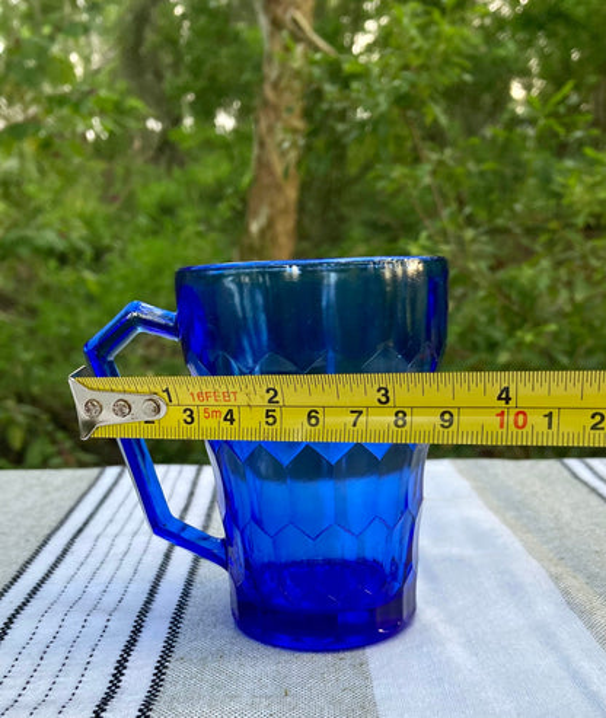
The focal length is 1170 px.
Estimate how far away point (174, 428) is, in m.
0.287
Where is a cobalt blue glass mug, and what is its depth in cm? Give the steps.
Location: (300, 492)
Opposite edges: (286, 262), (321, 650)
Size in pixels = √((321 − 286)² + (650 − 262)²) = 390 px
True size ≈ 9.6 cm
Distance from the camera = focal length × true size / size in pixels = 1170 × 9.6 / 390 = 28.8 cm
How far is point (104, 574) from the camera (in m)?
0.333
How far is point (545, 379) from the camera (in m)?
0.274
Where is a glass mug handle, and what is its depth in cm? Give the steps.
Location: (137, 447)
Opposite edges: (120, 313), (198, 555)
Size in pixels = √((198 − 120)² + (555 − 313)²) = 254 px
True size ≈ 6.6 cm
Distance from the camera = focal length × true size / size in pixels = 1170 × 6.6 / 254 = 30.4 cm
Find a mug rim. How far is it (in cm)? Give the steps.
Location: (313, 264)
Opposite edges: (176, 270), (445, 258)
Size in pixels = √((445 − 176)² + (270 − 258)²) = 269 px
True size ≈ 6.2 cm
Distance from the camera = focal length × true size / size in pixels = 1170 × 6.2 / 269 = 27.0 cm
